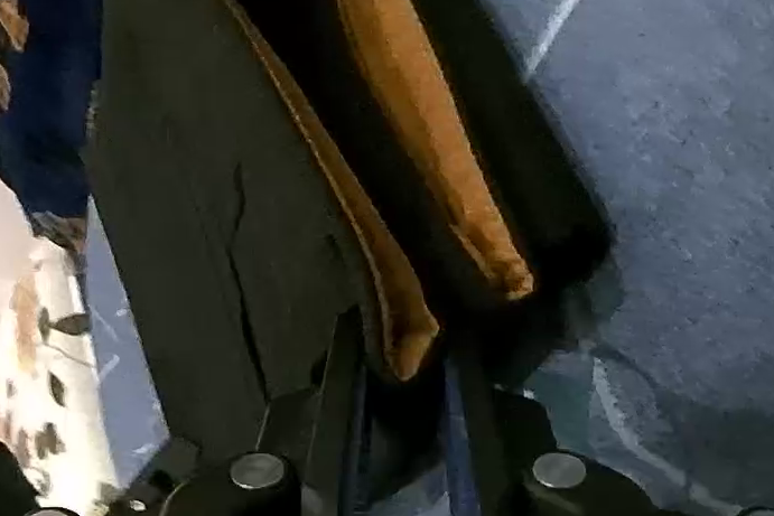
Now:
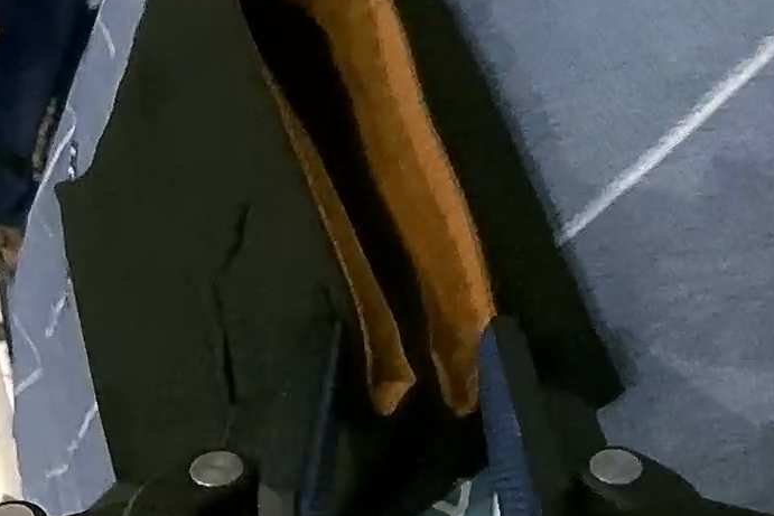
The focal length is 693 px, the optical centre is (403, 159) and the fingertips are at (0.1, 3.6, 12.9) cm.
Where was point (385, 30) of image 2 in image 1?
out of view
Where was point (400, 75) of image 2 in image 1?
out of view
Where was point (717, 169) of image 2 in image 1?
out of view
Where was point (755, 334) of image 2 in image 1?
[732, 137]
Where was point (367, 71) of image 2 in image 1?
out of view
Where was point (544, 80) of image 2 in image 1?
out of view
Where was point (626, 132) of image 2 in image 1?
out of view
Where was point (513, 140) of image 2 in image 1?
out of view
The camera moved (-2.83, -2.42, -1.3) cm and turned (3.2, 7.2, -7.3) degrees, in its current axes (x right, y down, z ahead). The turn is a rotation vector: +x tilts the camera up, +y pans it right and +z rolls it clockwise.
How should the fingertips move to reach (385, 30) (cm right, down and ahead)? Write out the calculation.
Match in image 1: out of view, so can't triangulate
Depth: about 16.8 cm
Right of the camera = (x - centre x) * depth / focal length = (385 - 403) * 16.8 / 693 = -0.4 cm
Down from the camera = (y - centre y) * depth / focal length = (30 - 159) * 16.8 / 693 = -3.1 cm
Offset = (right, down, depth) - fingertips = (-0.4, -3.1, 16.8) - (0.1, 3.6, 12.9) = (-0.5, -6.7, 3.9) cm
Is that point where the fingertips would close? no
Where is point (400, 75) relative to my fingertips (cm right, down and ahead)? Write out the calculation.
Match in image 1: out of view, so can't triangulate
Depth: about 16.3 cm
Right of the camera = (x - centre x) * depth / focal length = (400 - 403) * 16.3 / 693 = -0.1 cm
Down from the camera = (y - centre y) * depth / focal length = (75 - 159) * 16.3 / 693 = -2.0 cm
Offset = (right, down, depth) - fingertips = (-0.1, -2.0, 16.3) - (0.1, 3.6, 12.9) = (-0.2, -5.6, 3.4) cm
Is that point where the fingertips would close? no
